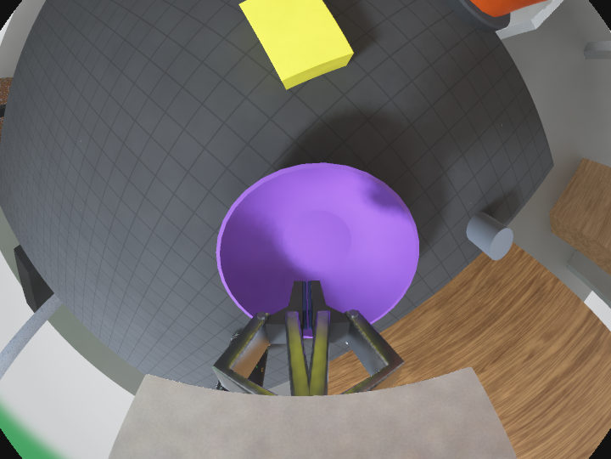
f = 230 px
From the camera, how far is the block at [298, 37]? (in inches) About 4.5 inches
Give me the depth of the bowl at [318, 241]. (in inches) About 8.3 inches
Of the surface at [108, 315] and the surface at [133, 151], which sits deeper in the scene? The surface at [108, 315]
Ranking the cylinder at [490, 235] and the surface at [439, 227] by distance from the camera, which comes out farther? The surface at [439, 227]
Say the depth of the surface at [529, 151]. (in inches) About 6.5 inches
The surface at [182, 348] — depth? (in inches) About 11.9 inches
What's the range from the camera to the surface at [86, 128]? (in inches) About 6.3 inches
